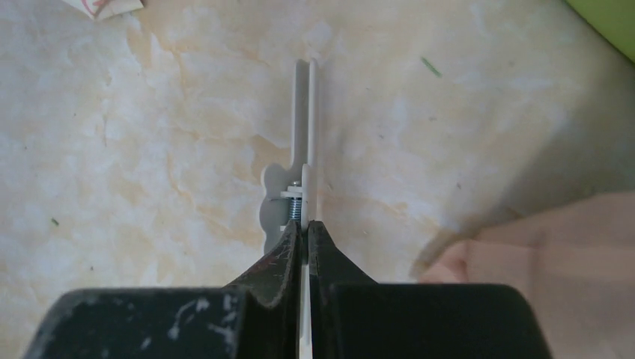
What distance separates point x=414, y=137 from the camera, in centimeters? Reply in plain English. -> The z-distance from the camera to point x=414, y=137 is 18.6 centimeters.
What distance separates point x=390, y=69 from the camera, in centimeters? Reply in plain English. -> The z-distance from the camera to point x=390, y=69 is 18.5 centimeters.
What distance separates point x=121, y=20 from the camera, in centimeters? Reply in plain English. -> The z-distance from the camera to point x=121, y=20 is 20.2 centimeters.
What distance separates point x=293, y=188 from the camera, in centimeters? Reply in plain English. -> The z-distance from the camera to point x=293, y=188 is 14.9 centimeters.
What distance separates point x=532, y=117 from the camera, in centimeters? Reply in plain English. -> The z-distance from the camera to point x=532, y=117 is 17.7 centimeters.
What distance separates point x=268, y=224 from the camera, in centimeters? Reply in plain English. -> The z-distance from the camera to point x=268, y=224 is 13.8 centimeters.
